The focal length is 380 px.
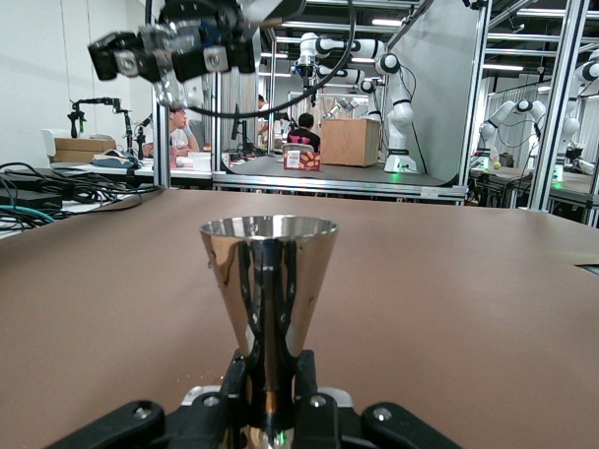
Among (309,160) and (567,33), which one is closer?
(567,33)

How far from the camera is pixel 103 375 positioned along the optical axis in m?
0.281

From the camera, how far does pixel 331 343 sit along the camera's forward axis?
1.133 feet

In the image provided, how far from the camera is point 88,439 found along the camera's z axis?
98mm

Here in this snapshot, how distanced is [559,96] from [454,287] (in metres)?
0.895

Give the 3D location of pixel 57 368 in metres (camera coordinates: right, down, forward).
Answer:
(-0.184, 0.110, 0.285)

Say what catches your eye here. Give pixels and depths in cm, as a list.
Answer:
- jigger (267, 273): 10.8 cm

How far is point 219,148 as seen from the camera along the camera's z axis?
185.3 cm

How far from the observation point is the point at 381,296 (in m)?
0.455

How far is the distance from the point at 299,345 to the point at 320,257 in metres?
0.033

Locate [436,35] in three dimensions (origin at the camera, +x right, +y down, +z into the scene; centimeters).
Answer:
(84.4, -115.9, 233.9)

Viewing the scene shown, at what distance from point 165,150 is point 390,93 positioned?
5.499 feet

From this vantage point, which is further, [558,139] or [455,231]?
[558,139]

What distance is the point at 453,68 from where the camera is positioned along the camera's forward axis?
2048mm

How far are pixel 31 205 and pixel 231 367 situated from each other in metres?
0.860

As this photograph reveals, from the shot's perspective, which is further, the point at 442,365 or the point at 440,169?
the point at 440,169

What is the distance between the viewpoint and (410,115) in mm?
2298

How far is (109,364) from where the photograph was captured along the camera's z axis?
0.295 meters
